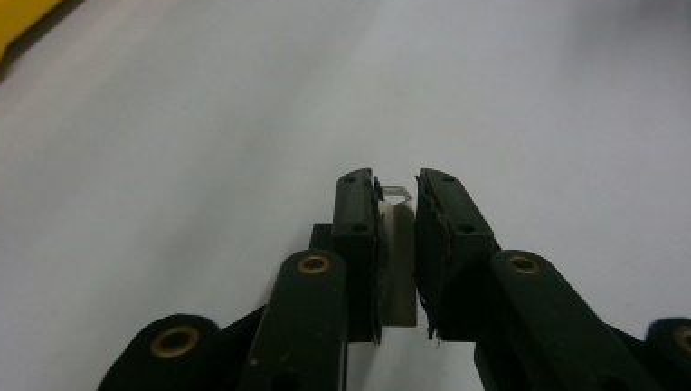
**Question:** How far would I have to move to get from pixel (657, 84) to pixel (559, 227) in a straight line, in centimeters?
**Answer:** 9.4 cm

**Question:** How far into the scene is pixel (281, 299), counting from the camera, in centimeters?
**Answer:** 6.3 cm

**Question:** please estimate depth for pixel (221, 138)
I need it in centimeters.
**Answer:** 15.6 cm

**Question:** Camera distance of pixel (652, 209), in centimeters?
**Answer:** 14.0 cm

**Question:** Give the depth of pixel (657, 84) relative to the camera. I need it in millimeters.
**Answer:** 169 mm

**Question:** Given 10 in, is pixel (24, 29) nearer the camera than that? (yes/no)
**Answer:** yes

